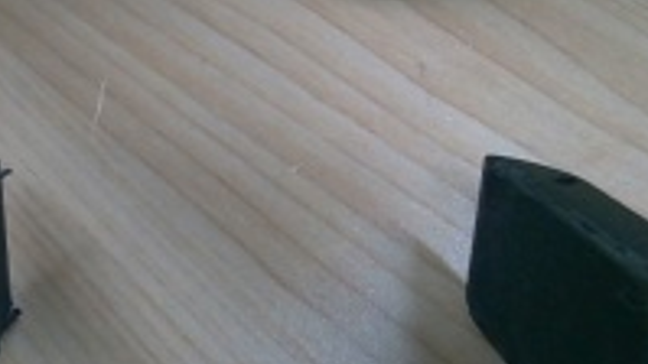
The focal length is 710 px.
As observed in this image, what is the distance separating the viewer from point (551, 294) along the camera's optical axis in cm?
8.1

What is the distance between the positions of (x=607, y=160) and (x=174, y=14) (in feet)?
0.259

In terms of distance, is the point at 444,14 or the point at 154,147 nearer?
the point at 154,147

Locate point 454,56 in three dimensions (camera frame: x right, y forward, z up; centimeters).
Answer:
(2.3, 13.5, 2.3)

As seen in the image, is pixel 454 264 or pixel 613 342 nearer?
pixel 613 342

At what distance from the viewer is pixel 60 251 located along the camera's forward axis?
0.104 m

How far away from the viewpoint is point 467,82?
13.2 centimetres

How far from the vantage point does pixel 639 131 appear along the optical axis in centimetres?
13.4

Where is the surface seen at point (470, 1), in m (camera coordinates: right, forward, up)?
(0.027, 0.142, 0.035)

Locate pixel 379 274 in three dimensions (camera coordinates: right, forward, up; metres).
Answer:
(0.008, 0.112, -0.014)

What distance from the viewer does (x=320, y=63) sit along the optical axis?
12.9cm

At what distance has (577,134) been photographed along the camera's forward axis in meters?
0.131

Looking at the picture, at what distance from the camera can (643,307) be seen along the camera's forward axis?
6.9 centimetres

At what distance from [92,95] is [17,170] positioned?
0.061 feet

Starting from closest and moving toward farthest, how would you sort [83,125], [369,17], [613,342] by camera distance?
[613,342] < [83,125] < [369,17]

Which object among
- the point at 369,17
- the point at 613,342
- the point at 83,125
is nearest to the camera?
the point at 613,342

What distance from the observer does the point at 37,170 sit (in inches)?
4.30

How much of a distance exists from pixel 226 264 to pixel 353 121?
3.4cm

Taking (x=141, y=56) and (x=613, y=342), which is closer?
(x=613, y=342)

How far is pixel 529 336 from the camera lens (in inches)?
3.35

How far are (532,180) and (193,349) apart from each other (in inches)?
1.98

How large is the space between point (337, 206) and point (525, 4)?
5.9cm

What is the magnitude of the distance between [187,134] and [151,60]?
17mm
